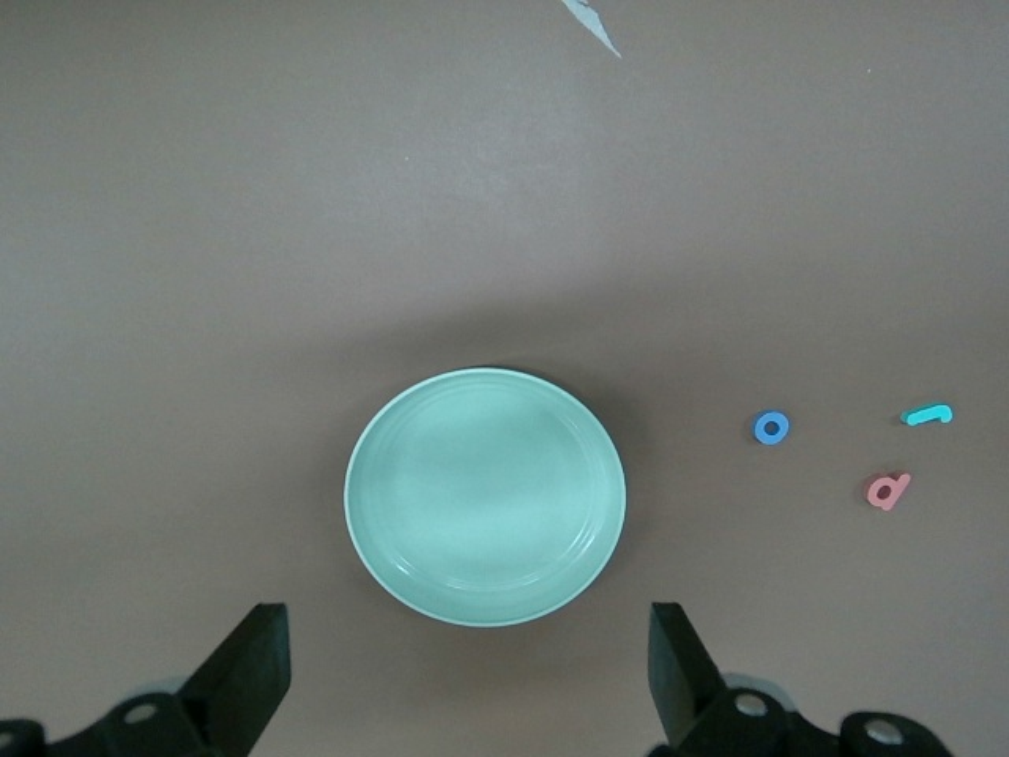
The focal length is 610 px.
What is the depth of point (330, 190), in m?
0.402
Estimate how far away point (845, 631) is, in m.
0.493
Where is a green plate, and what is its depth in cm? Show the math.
Location: (484, 495)
Edge pixels: (346, 496), (625, 496)
Span in pixels = 625 − 346 = 279 px
Real span ≈ 19.7 cm
Distance = focal length × real span ÷ span in pixels = 610 × 19.7 ÷ 279 = 43.1 cm
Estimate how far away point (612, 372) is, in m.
0.436
